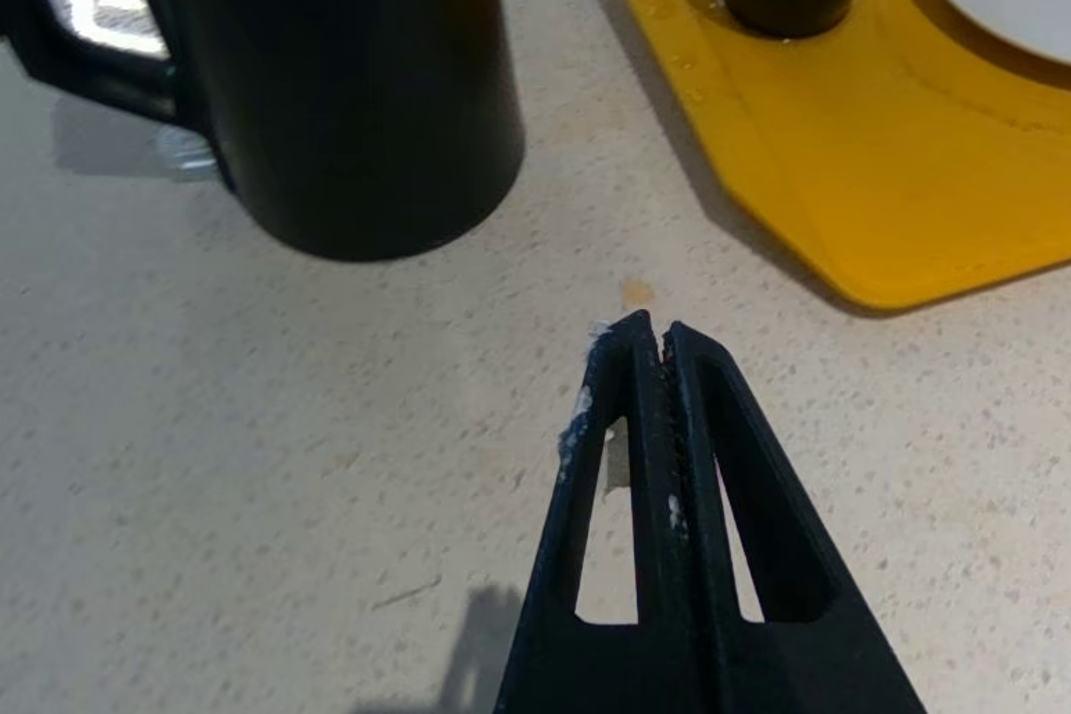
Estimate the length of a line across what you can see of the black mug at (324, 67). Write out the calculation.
Physical size ≈ 18.2 cm
Edges: (24, 67), (509, 67)
Size in the image = 509 - 24 = 485 px
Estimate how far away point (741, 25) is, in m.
0.452
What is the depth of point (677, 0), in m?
0.426
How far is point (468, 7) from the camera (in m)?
0.322
